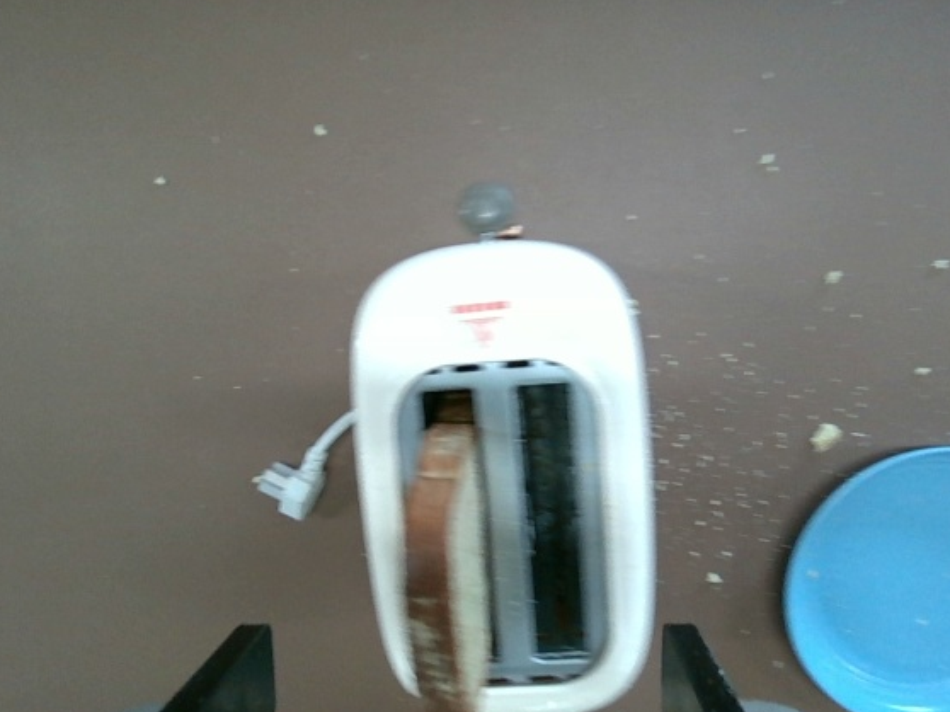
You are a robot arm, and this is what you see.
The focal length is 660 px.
sideways and up-down end effector shift to the white toaster at (617, 365)	right 6 centimeters and up 6 centimeters
left/right shift for the protruding brown toast slice at (446, 569)	left 1 centimeter
fingertips to the protruding brown toast slice at (446, 569) along approach axis	6 centimeters
the white toaster at (617, 365) offset from the fingertips along pointing direction	12 centimeters
